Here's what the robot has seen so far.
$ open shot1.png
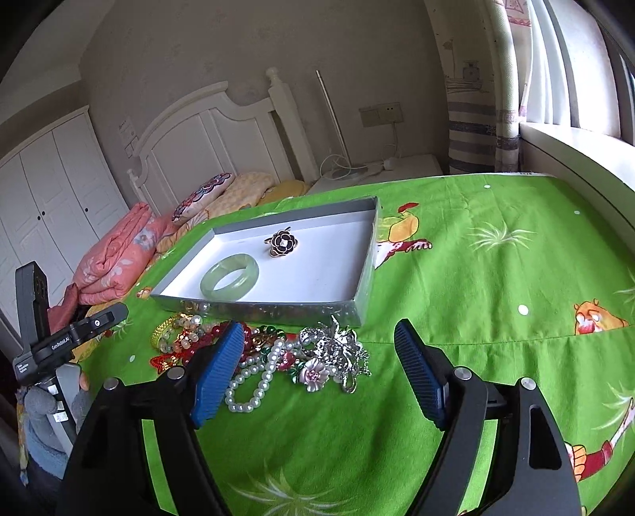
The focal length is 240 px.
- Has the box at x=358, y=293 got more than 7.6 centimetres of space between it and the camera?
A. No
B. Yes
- B. Yes
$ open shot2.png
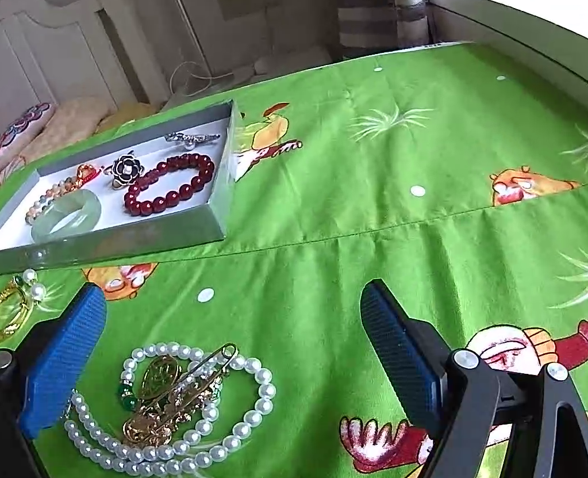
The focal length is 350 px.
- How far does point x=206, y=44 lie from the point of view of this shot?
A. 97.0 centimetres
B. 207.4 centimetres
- A. 97.0 centimetres
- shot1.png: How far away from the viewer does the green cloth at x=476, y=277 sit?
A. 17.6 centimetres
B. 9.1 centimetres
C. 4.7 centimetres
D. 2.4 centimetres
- A. 17.6 centimetres
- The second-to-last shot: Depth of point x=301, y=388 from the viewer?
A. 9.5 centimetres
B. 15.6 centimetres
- B. 15.6 centimetres
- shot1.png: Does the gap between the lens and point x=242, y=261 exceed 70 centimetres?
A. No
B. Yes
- A. No
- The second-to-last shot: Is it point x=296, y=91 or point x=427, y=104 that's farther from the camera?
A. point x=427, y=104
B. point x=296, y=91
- B. point x=296, y=91
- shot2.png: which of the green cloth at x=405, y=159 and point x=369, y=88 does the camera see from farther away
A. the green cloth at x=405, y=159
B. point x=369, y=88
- B. point x=369, y=88
